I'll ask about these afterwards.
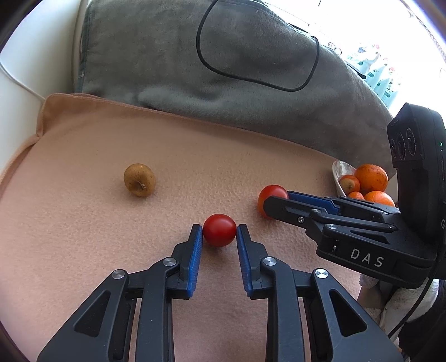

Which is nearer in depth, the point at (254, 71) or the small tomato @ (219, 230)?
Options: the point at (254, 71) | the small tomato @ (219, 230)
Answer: the small tomato @ (219, 230)
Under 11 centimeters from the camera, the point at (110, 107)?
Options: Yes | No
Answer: No
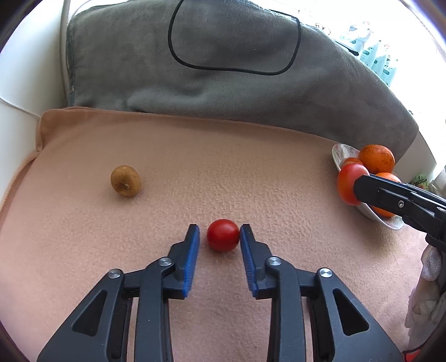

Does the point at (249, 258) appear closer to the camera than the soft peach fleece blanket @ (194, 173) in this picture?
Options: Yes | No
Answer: Yes
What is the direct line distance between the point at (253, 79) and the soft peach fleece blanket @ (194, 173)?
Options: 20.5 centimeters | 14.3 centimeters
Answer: 14.3 centimeters
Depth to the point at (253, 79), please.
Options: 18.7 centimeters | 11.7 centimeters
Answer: 18.7 centimeters
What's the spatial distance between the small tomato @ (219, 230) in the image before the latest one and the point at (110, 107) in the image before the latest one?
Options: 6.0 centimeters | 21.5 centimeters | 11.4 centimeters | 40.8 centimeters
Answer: 21.5 centimeters
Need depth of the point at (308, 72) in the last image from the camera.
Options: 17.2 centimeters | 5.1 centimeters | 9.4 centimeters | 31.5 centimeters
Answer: 17.2 centimeters
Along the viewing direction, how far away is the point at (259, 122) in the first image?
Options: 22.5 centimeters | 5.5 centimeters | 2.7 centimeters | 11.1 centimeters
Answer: 22.5 centimeters
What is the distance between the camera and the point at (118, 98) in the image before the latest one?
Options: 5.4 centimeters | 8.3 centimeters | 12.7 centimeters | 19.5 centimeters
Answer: 19.5 centimeters
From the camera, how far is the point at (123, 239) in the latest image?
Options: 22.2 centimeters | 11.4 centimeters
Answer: 11.4 centimeters
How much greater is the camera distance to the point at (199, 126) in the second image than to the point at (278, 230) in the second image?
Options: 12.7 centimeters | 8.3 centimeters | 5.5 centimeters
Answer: 8.3 centimeters
